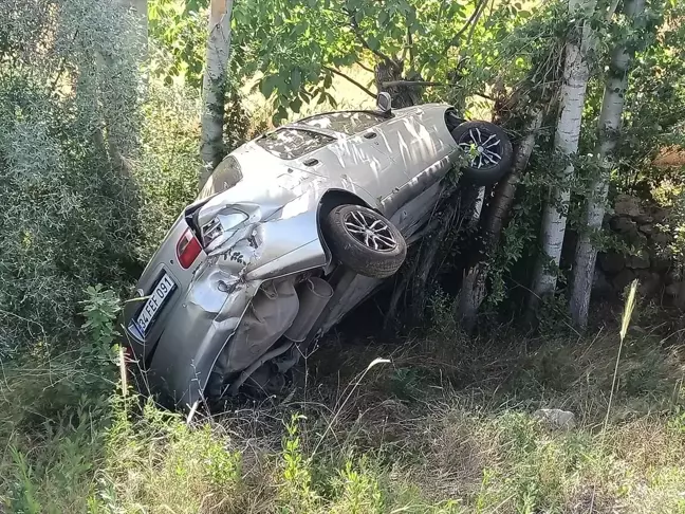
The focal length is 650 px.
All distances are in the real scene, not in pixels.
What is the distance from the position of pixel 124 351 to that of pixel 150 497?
1034 millimetres

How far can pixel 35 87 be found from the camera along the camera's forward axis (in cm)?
420

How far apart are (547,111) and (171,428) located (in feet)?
11.6

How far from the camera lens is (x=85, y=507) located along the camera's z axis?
280cm

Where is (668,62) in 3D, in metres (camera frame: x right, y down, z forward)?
(2.63, -1.56, 5.24)

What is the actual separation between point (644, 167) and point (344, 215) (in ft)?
10.8

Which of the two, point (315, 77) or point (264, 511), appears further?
point (315, 77)

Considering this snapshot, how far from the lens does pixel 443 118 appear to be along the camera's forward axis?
5.03 m

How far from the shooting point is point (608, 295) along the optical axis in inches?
236

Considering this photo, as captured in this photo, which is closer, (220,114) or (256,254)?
(256,254)

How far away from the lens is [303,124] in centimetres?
489

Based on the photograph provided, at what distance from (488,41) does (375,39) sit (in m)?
0.99

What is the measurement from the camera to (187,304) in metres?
3.64

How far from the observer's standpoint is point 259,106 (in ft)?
20.3

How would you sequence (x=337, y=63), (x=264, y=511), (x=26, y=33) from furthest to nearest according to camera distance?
1. (x=337, y=63)
2. (x=26, y=33)
3. (x=264, y=511)

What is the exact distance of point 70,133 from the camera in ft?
14.2

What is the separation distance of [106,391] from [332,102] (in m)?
3.79

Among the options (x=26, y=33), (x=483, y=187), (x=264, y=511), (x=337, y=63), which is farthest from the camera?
(x=337, y=63)

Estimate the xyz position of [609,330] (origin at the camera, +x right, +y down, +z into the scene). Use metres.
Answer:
(2.22, 0.61, 5.41)

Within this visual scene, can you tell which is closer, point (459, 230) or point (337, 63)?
point (459, 230)

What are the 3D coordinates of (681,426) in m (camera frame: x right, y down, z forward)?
(1.86, 0.93, 3.57)

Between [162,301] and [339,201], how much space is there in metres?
1.21

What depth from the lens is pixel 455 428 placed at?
3.60 metres
